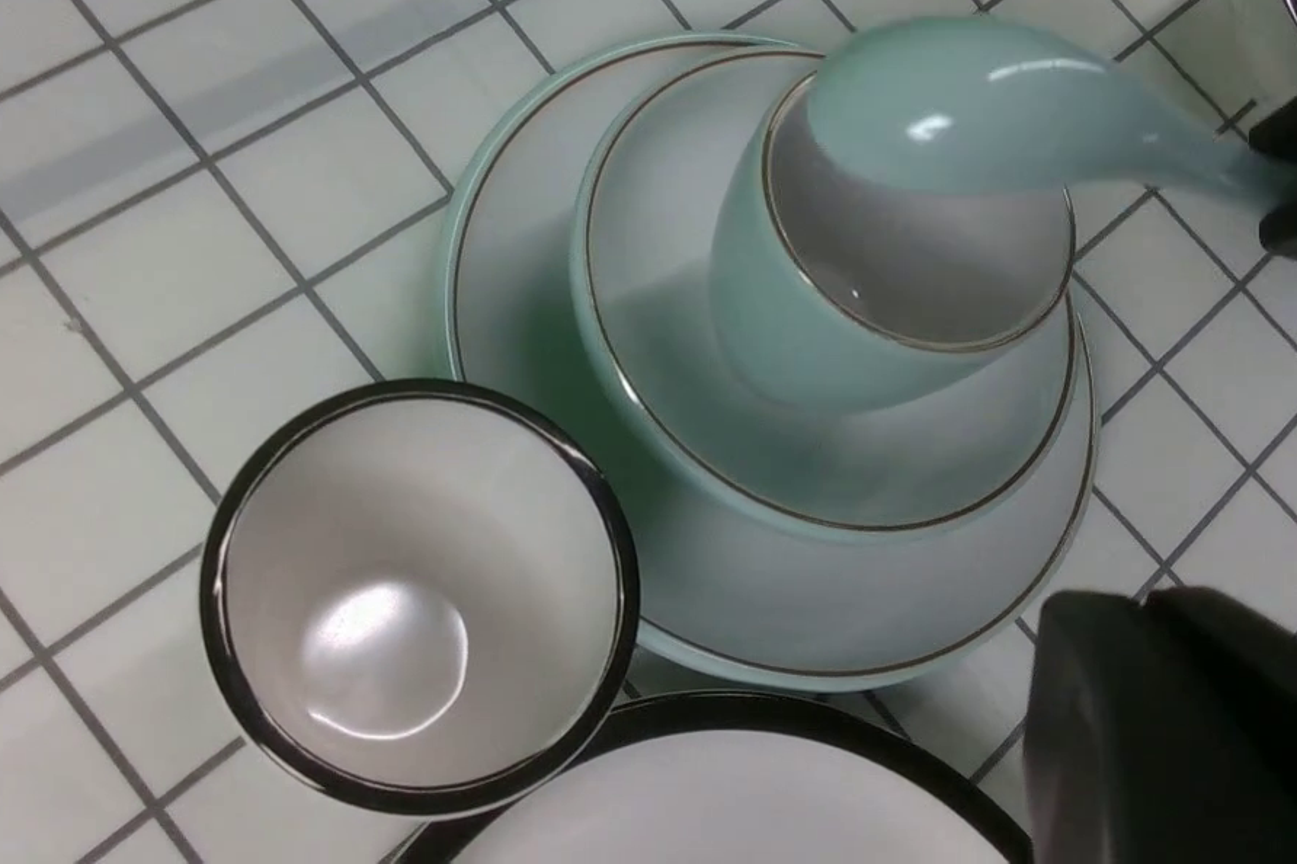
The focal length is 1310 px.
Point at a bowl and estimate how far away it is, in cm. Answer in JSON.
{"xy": [420, 563], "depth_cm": 28.3}
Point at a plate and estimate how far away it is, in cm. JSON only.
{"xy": [719, 778], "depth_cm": 29.4}
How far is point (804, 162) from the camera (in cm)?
28.9
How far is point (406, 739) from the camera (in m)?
0.28
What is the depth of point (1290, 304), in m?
0.41
